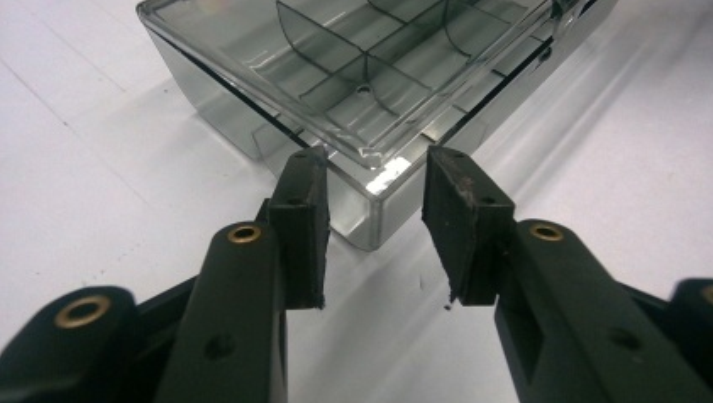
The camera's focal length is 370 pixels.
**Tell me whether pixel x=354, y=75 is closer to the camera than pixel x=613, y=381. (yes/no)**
no

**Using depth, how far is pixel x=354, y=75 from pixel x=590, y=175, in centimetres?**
Somewhere around 10.9 centimeters.

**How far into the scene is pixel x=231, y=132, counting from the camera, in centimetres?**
Somewhere near 15.2 centimeters.

